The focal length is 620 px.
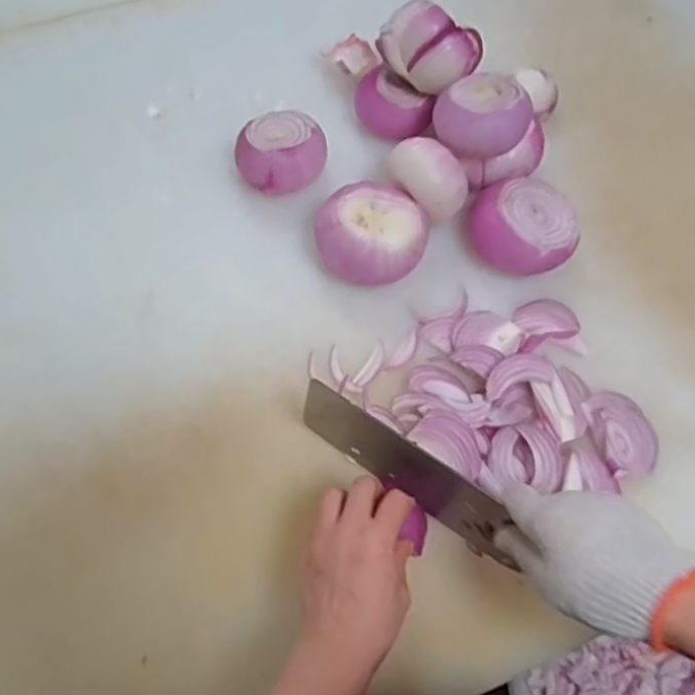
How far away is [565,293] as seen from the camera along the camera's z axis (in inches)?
25.32

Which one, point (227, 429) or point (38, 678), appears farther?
point (227, 429)

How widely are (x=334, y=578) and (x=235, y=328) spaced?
10.06 inches

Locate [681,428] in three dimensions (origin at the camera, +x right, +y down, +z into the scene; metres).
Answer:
(0.301, 0.074, 0.597)

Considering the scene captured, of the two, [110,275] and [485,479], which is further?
[110,275]

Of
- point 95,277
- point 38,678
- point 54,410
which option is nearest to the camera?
point 38,678

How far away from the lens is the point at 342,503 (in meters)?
0.438

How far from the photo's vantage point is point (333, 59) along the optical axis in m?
0.677

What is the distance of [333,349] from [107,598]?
10.82 inches

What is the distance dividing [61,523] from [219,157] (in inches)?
15.06

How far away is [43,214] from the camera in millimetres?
597

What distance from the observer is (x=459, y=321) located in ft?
1.887

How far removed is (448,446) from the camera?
517mm

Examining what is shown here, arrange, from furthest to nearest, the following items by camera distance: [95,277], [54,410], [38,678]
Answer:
[95,277] → [54,410] → [38,678]

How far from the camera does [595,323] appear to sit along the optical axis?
62.9cm

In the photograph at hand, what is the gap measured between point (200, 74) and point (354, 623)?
57.1cm

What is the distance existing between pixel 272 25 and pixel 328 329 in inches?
14.76

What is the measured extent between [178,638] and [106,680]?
56 mm

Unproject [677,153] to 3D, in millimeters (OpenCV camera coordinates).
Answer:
(343, -204, 687)

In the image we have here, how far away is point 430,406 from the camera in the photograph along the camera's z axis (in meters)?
0.536

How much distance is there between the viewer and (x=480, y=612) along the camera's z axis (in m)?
0.488

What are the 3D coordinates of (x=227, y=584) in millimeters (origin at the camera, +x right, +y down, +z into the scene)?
(-94, 185, 480)

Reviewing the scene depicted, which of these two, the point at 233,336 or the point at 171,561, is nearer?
the point at 171,561
